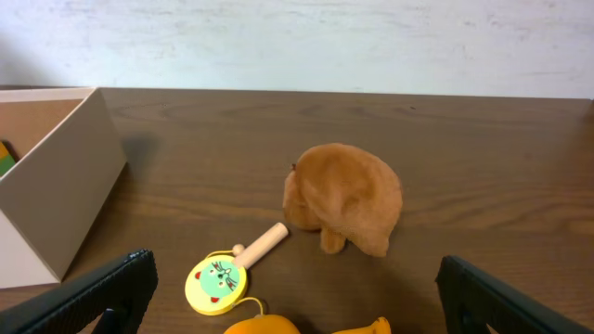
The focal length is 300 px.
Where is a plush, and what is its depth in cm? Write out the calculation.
Pixel: (343, 191)
Opposite edges: (285, 180), (397, 219)
Span in the image = √((397 − 285)² + (219 − 180)²) = 119 px
Physical span ≈ 10.6 cm
Distance = focal length × physical span / span in the image = 300 × 10.6 / 119 = 26.7 cm
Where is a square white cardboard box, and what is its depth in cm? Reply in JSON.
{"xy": [58, 131], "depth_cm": 25.9}
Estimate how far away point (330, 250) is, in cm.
27.3
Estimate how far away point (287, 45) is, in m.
0.546
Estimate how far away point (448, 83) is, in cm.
57.4
